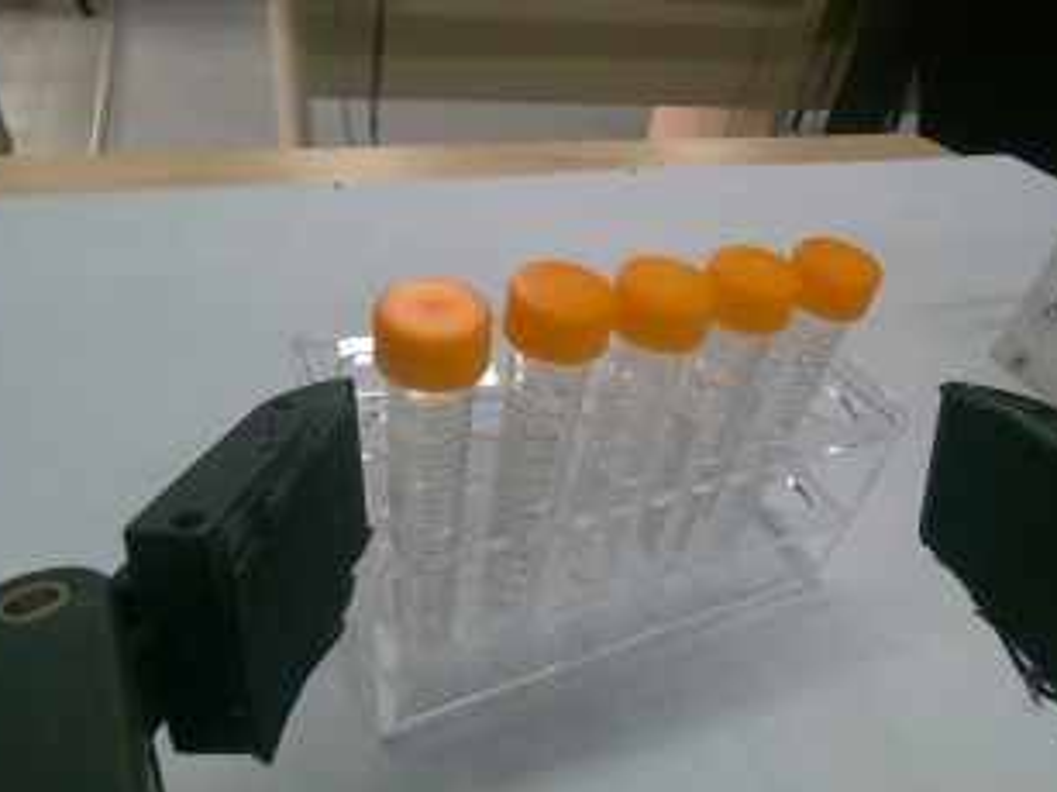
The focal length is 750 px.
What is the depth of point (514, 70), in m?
1.599
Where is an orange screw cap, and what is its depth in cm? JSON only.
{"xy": [838, 266], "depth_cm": 17.0}
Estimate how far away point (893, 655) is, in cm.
24.0
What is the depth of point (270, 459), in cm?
7.4
